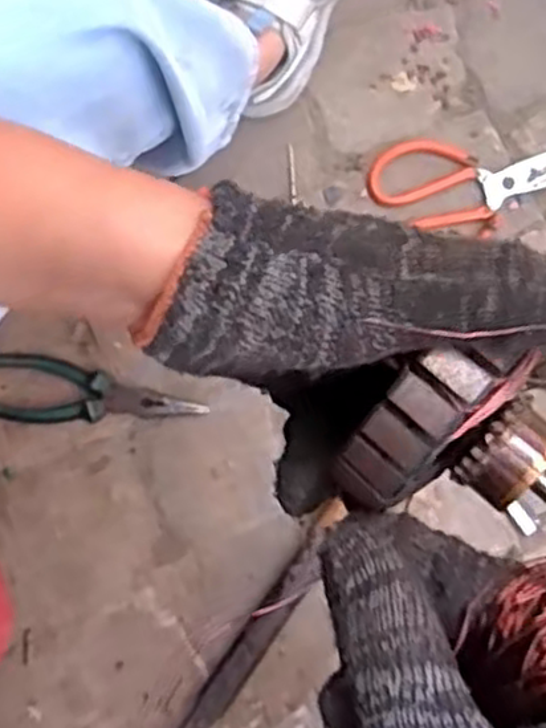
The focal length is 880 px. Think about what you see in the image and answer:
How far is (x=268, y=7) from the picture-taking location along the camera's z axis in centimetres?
63.7

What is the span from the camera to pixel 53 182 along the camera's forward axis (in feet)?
0.78

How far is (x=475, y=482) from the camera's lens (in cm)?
26.7

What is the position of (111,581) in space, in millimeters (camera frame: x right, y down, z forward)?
(-135, 176, 746)

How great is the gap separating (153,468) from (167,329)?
1.711ft

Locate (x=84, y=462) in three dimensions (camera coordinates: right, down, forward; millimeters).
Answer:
(-163, 82, 754)

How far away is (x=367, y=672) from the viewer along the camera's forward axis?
0.23 m

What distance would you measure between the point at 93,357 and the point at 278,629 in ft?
0.88

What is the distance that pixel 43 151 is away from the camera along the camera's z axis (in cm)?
24.5

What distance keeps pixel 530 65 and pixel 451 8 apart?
3.47 inches

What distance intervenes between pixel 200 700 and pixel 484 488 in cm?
53.6

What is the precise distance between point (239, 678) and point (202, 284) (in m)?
0.57

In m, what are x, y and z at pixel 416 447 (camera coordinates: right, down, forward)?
(0.038, 0.021, 0.246)

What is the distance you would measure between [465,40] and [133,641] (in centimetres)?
59.3

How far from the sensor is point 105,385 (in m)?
0.74

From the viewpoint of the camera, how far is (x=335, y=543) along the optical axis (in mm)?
242

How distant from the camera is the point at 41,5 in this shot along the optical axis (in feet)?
0.97

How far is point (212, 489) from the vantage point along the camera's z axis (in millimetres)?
755
